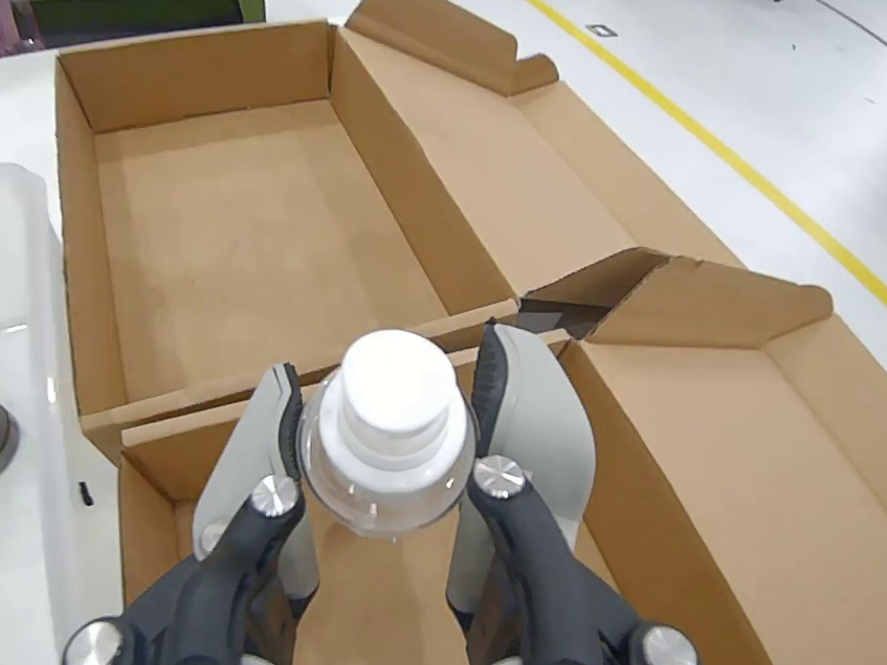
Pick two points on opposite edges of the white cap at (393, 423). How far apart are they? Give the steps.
Real span ≈ 3.2 cm
Edge pixels: (368, 335), (413, 493)
Apparent span = √((413 - 368)² + (493 - 335)²) = 164 px
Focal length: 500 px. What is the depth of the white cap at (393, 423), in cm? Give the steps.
Distance = focal length × real span / apparent span = 500 × 3.2 / 164 = 9.8 cm
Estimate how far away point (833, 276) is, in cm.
137.0
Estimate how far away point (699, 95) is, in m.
1.876
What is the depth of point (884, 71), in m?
2.457
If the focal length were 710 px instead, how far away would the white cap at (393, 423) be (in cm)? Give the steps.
Distance = focal length × real span / apparent span = 710 × 3.2 / 164 = 13.9 cm
